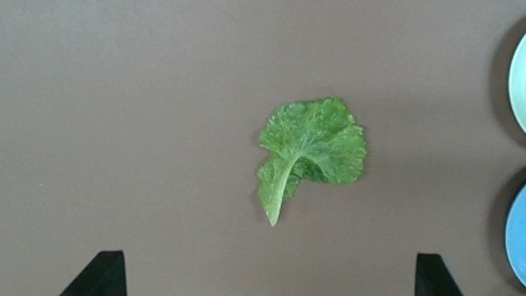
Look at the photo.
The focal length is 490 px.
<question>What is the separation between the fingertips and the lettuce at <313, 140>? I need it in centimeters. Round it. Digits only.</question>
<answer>44</answer>
